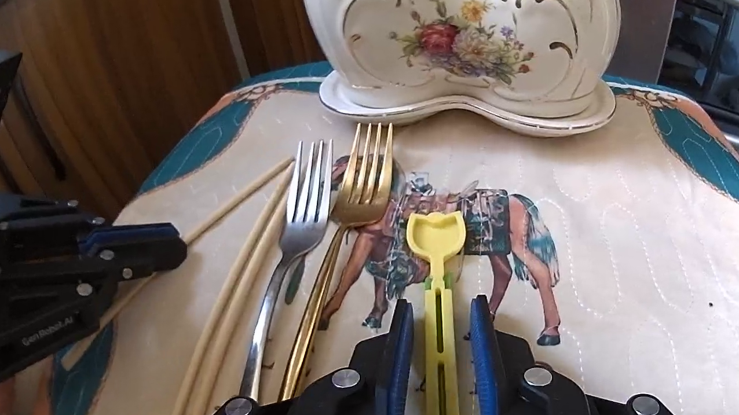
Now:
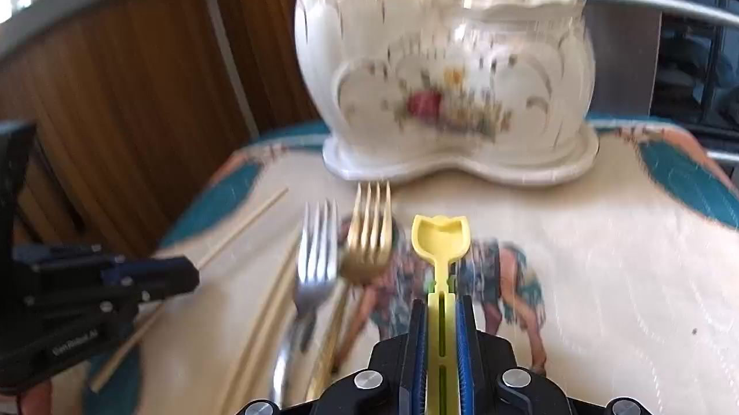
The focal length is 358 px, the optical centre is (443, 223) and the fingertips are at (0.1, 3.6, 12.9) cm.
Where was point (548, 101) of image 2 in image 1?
[573, 45]
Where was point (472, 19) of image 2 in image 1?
out of view
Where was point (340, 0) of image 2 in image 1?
out of view
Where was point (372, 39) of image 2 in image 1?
out of view
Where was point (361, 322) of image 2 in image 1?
[355, 271]
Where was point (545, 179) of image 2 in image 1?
[561, 129]
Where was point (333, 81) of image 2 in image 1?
[339, 9]
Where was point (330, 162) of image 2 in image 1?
[327, 100]
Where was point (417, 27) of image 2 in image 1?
out of view
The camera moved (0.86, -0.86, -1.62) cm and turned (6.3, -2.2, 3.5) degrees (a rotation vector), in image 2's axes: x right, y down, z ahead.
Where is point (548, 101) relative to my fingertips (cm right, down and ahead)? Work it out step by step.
In image 1: (573, 45)
Lens distortion: too large to triangulate
Estimated depth ≈ 16.4 cm
Right of the camera ≈ 5.2 cm
Down from the camera ≈ -6.0 cm
From the fingertips = (right, down, depth) - fingertips = (5.2, -6.0, 16.4) - (0.1, 3.6, 12.9) = (5.1, -9.6, 3.5) cm
Between the fingers? no
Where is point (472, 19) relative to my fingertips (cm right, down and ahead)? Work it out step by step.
In image 1: out of view, so can't triangulate
Estimated depth ≈ 15.1 cm
Right of the camera ≈ 1.4 cm
Down from the camera ≈ -9.8 cm
From the fingertips = (right, down, depth) - fingertips = (1.4, -9.8, 15.1) - (0.1, 3.6, 12.9) = (1.3, -13.4, 2.2) cm
Between the fingers? no
